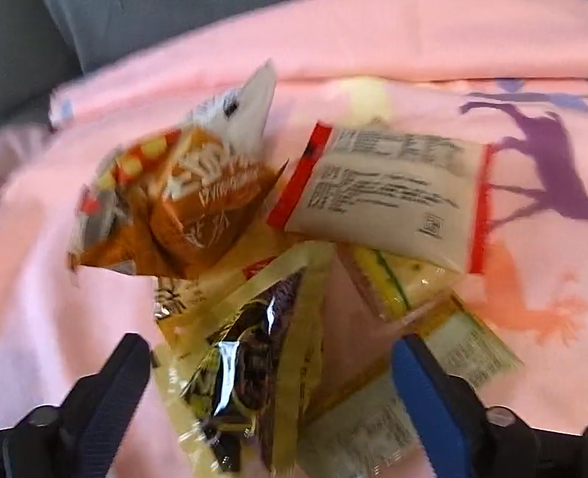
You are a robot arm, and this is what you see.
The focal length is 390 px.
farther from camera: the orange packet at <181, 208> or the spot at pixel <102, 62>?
spot at pixel <102, 62>
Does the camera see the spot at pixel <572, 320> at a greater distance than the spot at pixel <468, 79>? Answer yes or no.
no
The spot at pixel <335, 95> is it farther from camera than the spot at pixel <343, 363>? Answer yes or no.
yes
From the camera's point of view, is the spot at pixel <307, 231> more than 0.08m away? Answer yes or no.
yes
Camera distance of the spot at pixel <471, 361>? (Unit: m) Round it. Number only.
0.13
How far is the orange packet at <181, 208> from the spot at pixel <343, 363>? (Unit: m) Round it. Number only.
0.09
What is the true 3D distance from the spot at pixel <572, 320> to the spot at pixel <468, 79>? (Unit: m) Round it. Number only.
0.16
